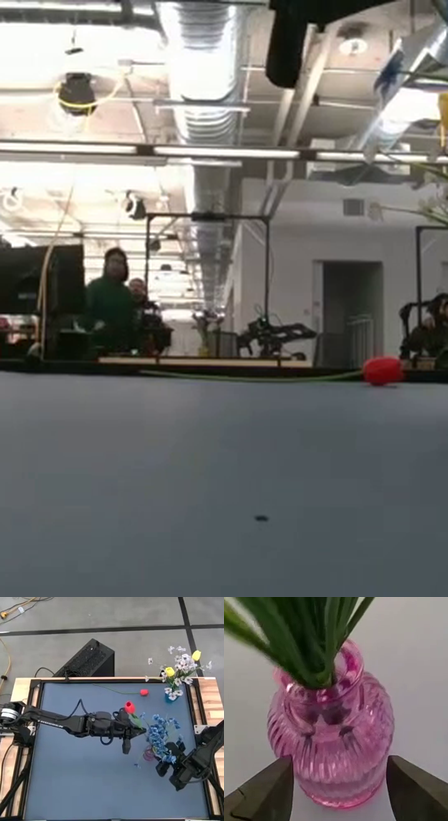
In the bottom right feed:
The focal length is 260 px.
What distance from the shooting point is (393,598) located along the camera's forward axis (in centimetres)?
28.5

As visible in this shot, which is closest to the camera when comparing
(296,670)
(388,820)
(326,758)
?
(296,670)

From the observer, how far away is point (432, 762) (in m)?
0.200

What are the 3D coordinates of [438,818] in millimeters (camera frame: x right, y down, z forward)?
(26, 28, 68)

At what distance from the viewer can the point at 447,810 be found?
0.065m

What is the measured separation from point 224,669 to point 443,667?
0.682 ft

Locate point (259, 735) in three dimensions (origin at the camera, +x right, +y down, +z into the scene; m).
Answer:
(-0.067, 0.023, 0.224)

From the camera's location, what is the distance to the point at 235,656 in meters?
0.270

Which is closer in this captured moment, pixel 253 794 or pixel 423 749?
pixel 253 794

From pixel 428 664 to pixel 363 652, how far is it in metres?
0.058

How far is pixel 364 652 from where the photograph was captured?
0.836ft

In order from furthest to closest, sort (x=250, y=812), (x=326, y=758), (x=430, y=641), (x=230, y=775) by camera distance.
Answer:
(x=430, y=641), (x=230, y=775), (x=326, y=758), (x=250, y=812)

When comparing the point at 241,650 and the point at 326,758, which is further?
the point at 241,650

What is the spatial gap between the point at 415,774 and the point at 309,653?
51 millimetres

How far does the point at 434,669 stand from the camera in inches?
9.38

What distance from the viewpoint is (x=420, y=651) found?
0.818 feet

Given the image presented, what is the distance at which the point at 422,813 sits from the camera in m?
0.076

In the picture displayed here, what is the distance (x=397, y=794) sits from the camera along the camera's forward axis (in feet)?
0.305

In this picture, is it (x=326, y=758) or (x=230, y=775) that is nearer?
(x=326, y=758)

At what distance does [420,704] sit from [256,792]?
0.181m

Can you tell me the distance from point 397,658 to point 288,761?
0.594ft

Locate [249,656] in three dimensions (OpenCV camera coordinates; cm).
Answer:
(-8.9, -5.4, 26.8)

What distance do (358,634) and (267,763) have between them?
0.152 metres
